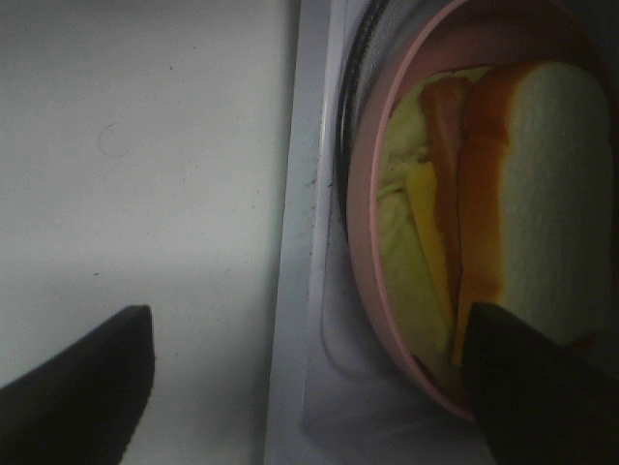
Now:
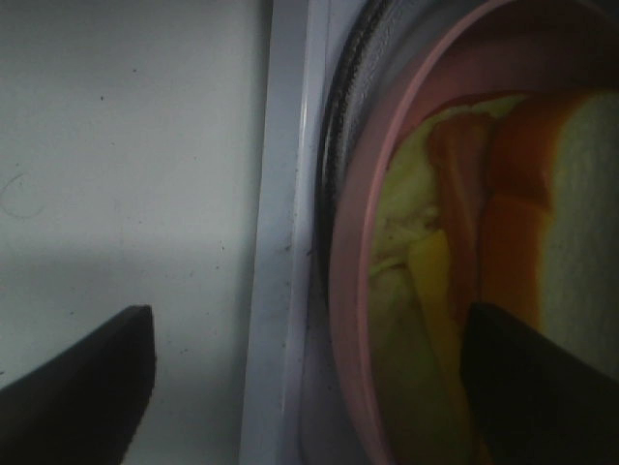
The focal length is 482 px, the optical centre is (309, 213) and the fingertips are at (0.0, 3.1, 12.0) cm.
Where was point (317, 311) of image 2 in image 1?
[335, 232]
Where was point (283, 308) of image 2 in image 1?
[310, 227]
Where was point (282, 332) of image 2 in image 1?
[309, 245]
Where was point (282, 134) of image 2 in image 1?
[309, 97]
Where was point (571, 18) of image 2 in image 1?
[531, 7]
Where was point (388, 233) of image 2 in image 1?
[390, 166]
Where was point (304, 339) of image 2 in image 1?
[326, 250]
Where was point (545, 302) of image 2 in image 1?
[505, 210]
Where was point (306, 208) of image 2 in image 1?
[328, 151]
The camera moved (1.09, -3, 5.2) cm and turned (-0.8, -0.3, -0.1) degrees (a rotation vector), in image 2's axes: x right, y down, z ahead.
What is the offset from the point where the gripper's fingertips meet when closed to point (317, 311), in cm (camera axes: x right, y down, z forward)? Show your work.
In image 1: (335, 232)
Lens distortion: small
Without the rotation = (335, 232) rotated by (0.8, 0.3, 0.1) degrees = (337, 225)
Shift in y = 225 − 311 = -86 px
Pixels from centre = 225 − 213 = 12 px
Depth = (focal length × move down − pixels from centre × move ahead) / shift = (482 × (-3) − 12 × 5.2) / (-86) = (-1446 − 62.4) / (-86) = -1508.4 / (-86) = 17.5 cm
Right of the camera = (x − centre x) × depth / focal length = (317 − 309) × 17.5 / 482 = 0.3 cm
Down from the camera = (y − centre y) × depth / focal length = (311 − 213) × 17.5 / 482 = 3.6 cm
From the fingertips = (right, down, depth) − fingertips = (0.3, 3.6, 17.5) − (0.0, 3.1, 12.0) = (0.3, 0.5, 5.5) cm
Between the fingers? no
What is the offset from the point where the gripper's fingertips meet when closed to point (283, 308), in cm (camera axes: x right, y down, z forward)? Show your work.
In image 1: (310, 227)
Lens distortion: small
Without the rotation = (310, 227) rotated by (0.8, 0.3, 0.1) degrees = (313, 220)
Shift in y = 220 − 308 = -88 px
Pixels from centre = 220 − 213 = 7 px
Depth = (focal length × move down − pixels from centre × move ahead) / shift = (482 × (-3) − 7 × 5.2) / (-88) = (-1446 − 36.4) / (-88) = -1482.4 / (-88) = 16.8 cm
Right of the camera = (x − centre x) × depth / focal length = (283 − 309) × 16.8 / 482 = -0.9 cm
Down from the camera = (y − centre y) × depth / focal length = (308 − 213) × 16.8 / 482 = 3.3 cm
From the fingertips = (right, down, depth) − fingertips = (-0.9, 3.3, 16.8) − (0.0, 3.1, 12.0) = (-0.9, 0.2, 4.8) cm
Between the fingers? no
